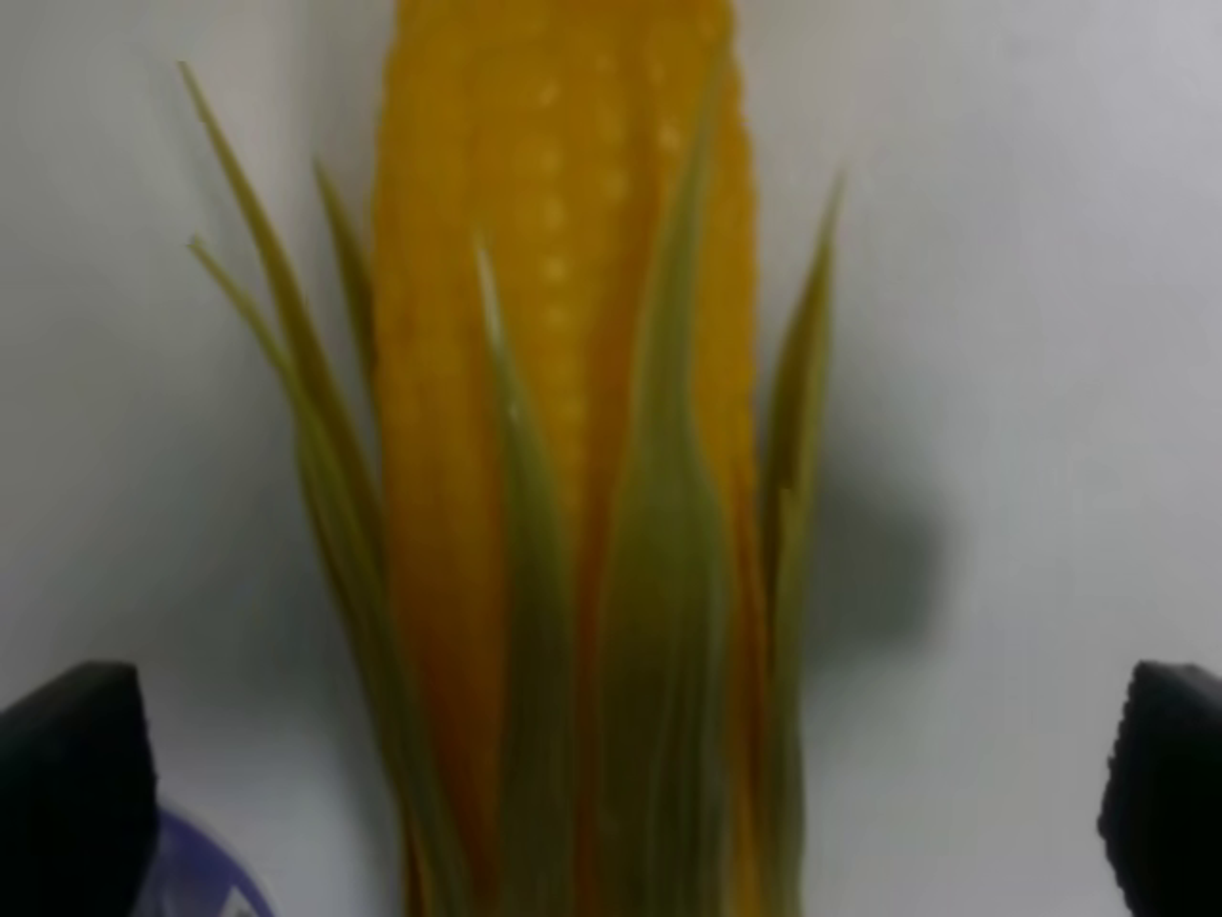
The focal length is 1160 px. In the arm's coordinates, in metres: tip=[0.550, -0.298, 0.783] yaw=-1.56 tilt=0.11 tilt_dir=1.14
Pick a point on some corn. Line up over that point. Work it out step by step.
Corn: at (541, 115)
Going straight down, the gripper lands at: (638, 749)
Error right in the image: about -0.008 m
Error up in the image: about 0.063 m
Image right, in the arm's axes = (cos(yaw), sin(yaw)) = (cos(-1.56), sin(-1.56)) = (0.011, -1.000)
Image up, in the arm's axes = (-sin(yaw), cos(yaw)) = (1.000, 0.011)
Move = error right * image right + error up * image up = -0.008 * (0.011, -1.000) + 0.063 * (1.000, 0.011) = (0.063, 0.009) m
New position = tip + move = (0.550, -0.298) + (0.063, 0.009) = (0.613, -0.289) m
Length of the move = sqrt(0.063^2 + 0.009^2) = 0.064 m
Lined up already (within 0.02 m)? 0.064 >= 0.02, so no
